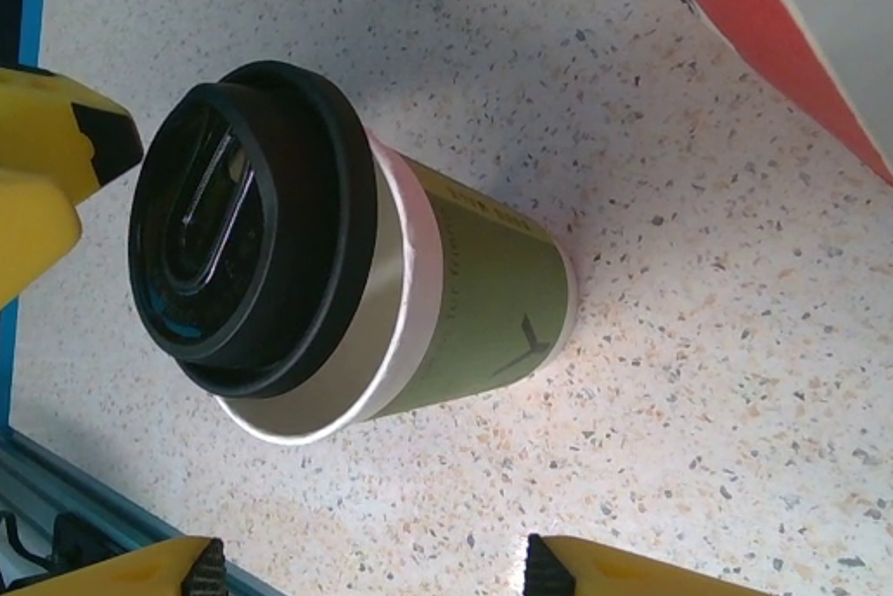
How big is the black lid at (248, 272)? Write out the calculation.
Real size ≈ 8.1 cm
Endpoints: (237, 395), (267, 62)
Size in pixels = sqrt((267 - 237)^2 + (395 - 62)^2) = 334 px
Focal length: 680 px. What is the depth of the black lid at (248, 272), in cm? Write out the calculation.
Depth = focal length * real size / size in pixels = 680 * 8.1 / 334 = 16.5 cm
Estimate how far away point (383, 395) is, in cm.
16.5
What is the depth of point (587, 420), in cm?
23.3
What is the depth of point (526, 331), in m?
0.208
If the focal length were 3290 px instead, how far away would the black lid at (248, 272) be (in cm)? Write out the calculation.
Depth = focal length * real size / size in pixels = 3290 * 8.1 / 334 = 79.8 cm
